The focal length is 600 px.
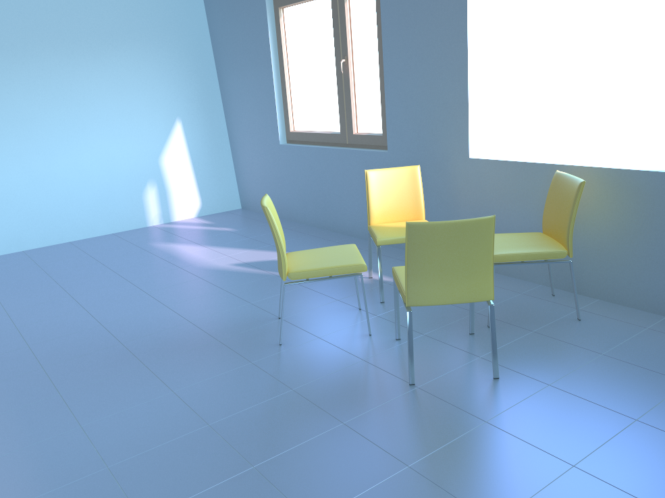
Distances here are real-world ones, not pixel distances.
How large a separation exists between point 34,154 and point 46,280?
1.44m

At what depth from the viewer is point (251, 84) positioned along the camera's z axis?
565 cm

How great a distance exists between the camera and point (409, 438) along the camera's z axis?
2.13 metres

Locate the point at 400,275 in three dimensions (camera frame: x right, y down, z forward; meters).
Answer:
(0.31, 0.12, 2.68)

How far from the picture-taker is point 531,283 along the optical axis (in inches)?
140

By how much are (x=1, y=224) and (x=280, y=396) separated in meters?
3.85

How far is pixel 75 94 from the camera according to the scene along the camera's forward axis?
17.6 feet

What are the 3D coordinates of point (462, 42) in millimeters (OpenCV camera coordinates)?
(772, -1232, 3575)

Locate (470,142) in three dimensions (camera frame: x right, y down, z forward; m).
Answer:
(0.85, -0.66, 3.71)

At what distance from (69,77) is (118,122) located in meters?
0.56

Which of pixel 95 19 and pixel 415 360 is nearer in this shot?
pixel 415 360

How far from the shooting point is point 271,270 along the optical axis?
13.7 feet

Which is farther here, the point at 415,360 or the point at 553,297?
the point at 553,297

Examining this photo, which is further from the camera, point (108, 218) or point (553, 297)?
point (108, 218)

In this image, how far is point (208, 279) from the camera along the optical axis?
161 inches

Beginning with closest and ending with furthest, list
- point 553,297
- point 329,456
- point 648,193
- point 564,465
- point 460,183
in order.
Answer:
point 564,465 → point 329,456 → point 648,193 → point 553,297 → point 460,183

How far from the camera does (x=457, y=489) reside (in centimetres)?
185

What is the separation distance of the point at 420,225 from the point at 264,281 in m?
1.86

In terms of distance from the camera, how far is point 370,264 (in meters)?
3.81

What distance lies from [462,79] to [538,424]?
222cm

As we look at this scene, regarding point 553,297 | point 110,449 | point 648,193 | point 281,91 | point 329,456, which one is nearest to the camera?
point 329,456

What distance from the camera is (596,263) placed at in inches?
126

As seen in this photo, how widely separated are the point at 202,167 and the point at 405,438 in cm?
454
